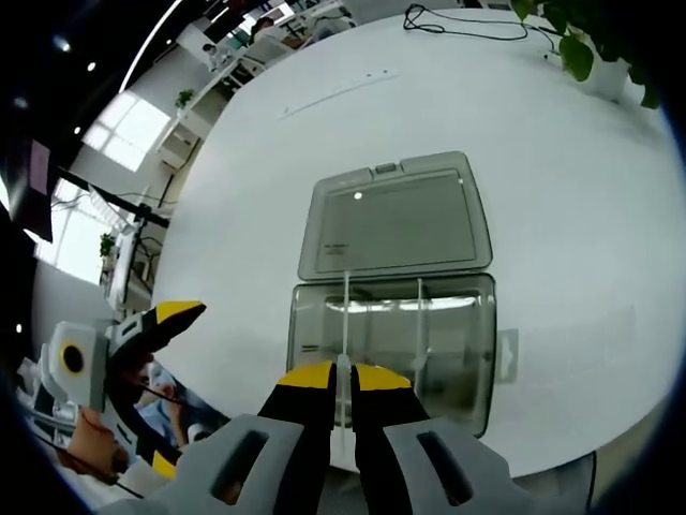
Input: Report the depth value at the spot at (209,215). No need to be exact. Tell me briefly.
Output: 43 cm, roughly.
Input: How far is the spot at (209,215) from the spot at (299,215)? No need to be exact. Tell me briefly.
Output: 28 cm or so.
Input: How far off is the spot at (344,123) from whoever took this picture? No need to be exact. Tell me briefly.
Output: 31 cm or so.
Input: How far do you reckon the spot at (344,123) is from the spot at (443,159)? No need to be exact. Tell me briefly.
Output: Estimated: 19 cm.
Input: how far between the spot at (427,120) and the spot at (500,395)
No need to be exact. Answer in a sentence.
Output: It's about 32 cm.
